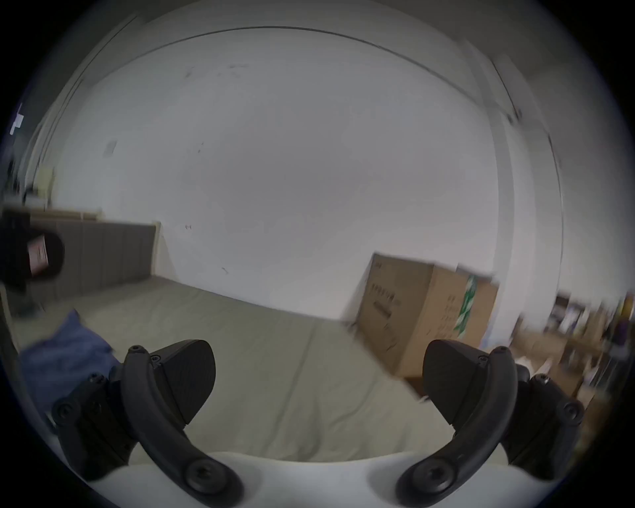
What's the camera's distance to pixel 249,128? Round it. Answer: 1.04 meters
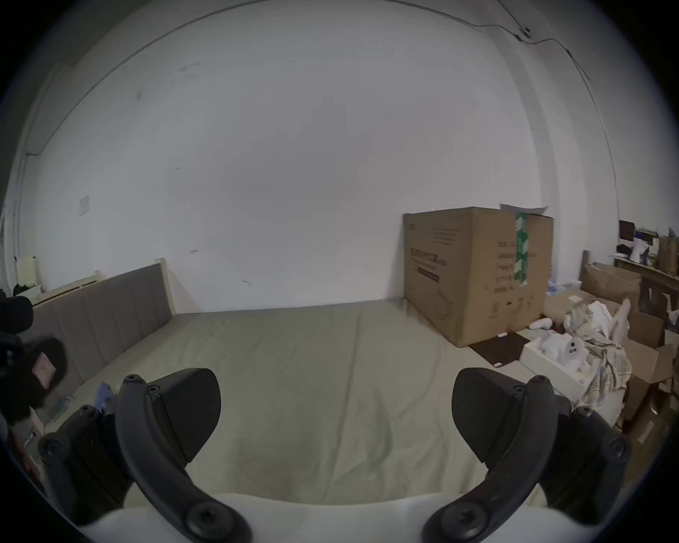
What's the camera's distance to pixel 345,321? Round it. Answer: 0.95 meters
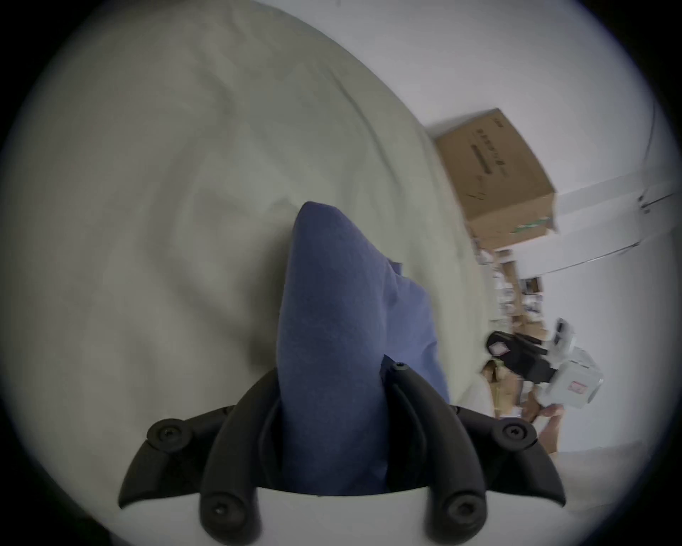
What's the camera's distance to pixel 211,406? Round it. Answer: 0.08 meters
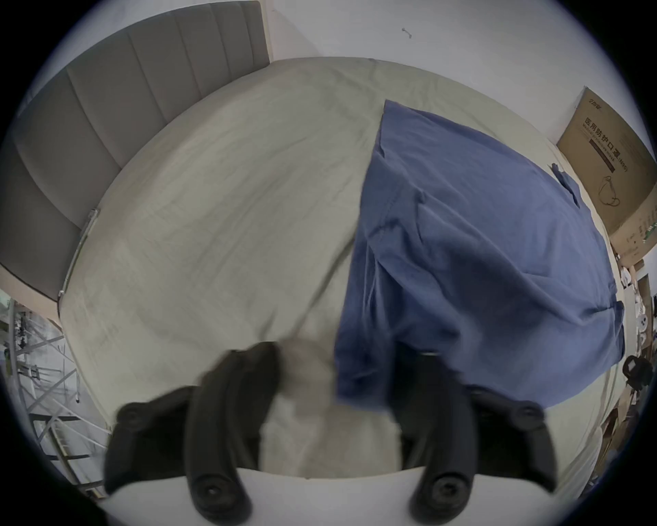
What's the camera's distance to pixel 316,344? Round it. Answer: 0.10 meters
